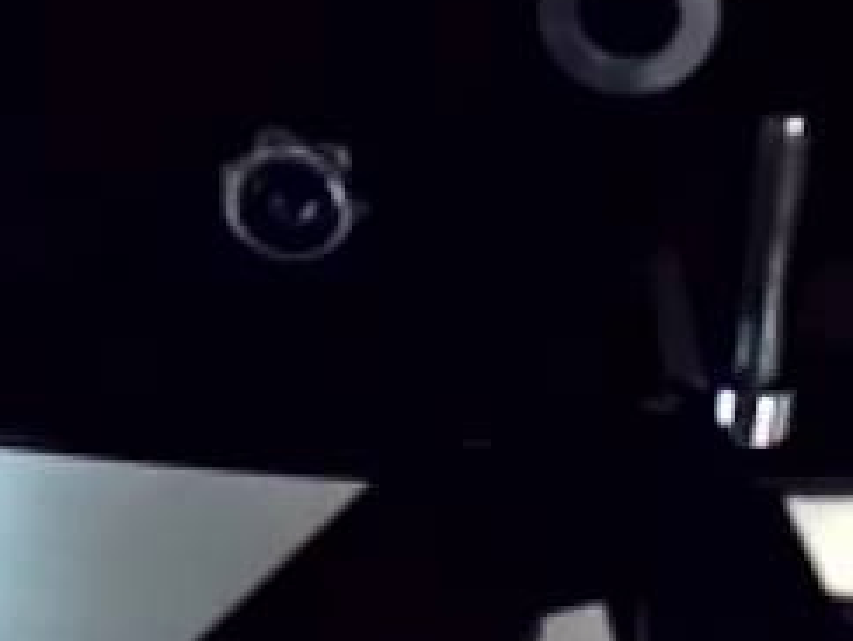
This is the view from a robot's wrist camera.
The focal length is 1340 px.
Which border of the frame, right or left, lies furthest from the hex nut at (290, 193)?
Right.

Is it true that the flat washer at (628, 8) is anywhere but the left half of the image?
Yes.

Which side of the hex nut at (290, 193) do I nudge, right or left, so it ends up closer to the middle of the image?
Left.

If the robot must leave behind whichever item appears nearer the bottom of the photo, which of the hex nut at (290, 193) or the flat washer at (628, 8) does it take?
The flat washer.

